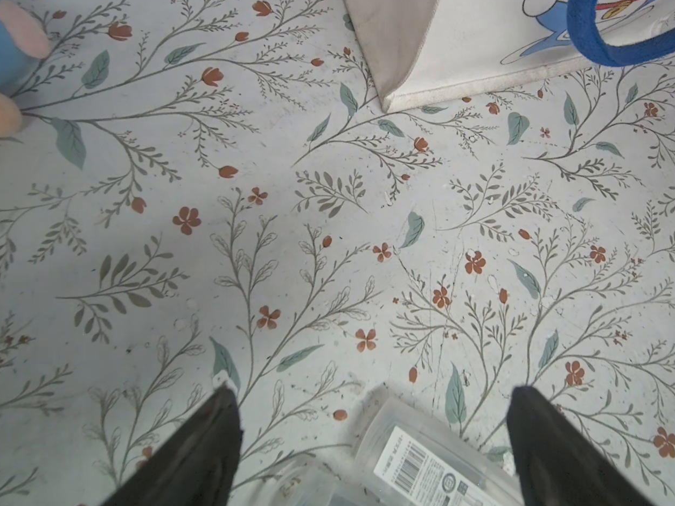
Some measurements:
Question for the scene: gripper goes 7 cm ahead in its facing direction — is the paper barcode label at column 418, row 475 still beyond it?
no

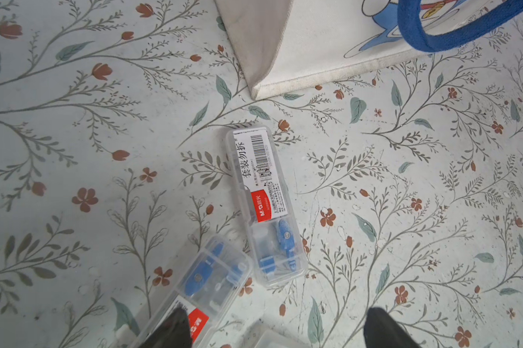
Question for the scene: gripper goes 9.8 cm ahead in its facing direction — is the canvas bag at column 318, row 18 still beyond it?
yes

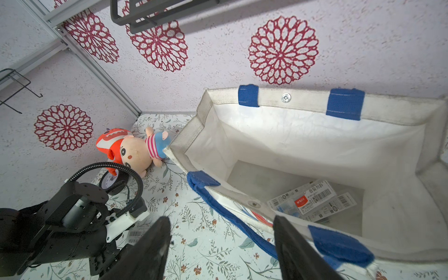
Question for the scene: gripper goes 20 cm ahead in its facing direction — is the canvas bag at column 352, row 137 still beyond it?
no

